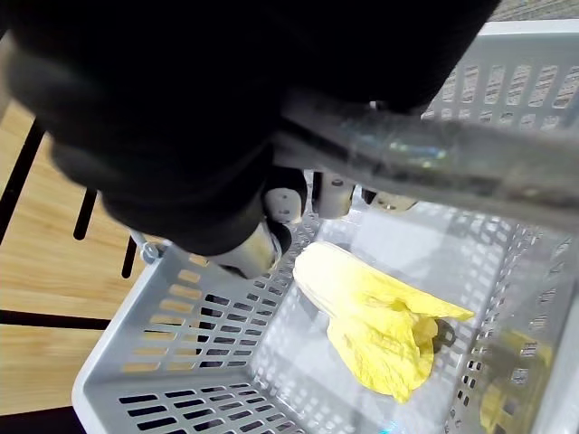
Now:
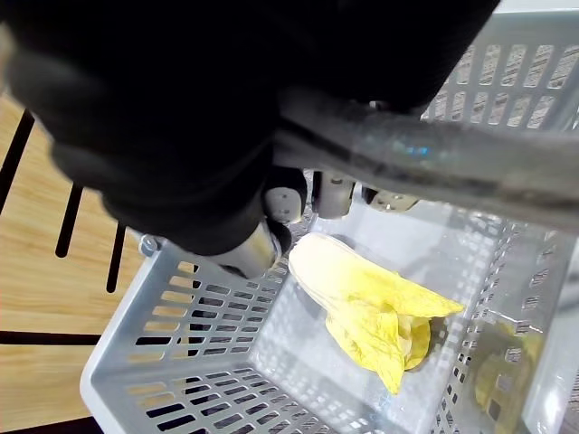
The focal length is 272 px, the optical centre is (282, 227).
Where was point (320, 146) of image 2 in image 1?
on the gripper
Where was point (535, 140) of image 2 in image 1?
on the gripper
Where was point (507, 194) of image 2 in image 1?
on the gripper
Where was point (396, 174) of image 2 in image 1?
on the gripper
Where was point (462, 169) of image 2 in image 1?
on the gripper
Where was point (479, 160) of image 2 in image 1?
on the gripper
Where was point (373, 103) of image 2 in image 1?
on the gripper
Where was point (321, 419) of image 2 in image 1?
out of view
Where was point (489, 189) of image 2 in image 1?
on the gripper
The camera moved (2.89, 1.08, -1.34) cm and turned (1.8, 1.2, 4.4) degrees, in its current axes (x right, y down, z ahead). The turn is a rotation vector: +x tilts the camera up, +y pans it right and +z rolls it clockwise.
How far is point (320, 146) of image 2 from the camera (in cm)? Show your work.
Same point in image 1: it moves with the camera, so can't triangulate
Estimated depth: about 6.2 cm
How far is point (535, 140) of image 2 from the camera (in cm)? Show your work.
Same point in image 1: it moves with the camera, so can't triangulate
Estimated depth: about 4.3 cm
